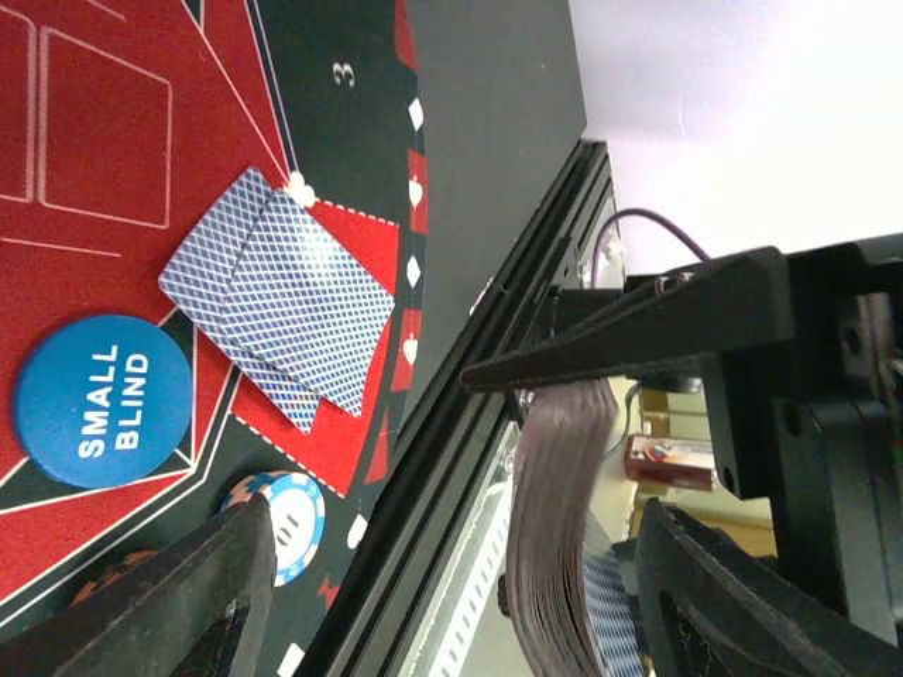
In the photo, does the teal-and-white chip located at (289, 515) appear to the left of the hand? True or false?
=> true
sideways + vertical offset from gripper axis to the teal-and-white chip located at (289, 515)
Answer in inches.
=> left 2.4; down 2.9
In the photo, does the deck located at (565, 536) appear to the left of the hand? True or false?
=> false
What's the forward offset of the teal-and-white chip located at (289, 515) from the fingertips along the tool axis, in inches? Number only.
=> 3.2
